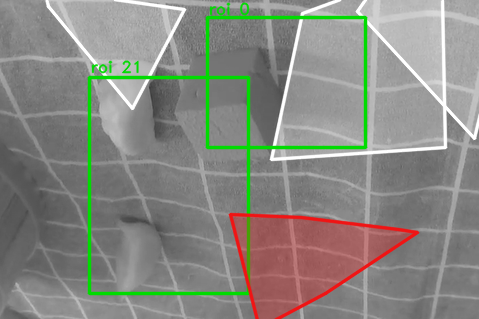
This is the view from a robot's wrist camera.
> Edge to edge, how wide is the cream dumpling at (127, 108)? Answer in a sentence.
My estimate is 2.7 centimeters.
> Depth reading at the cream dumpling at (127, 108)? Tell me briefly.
Roughly 31.6 centimeters from the viewpoint.
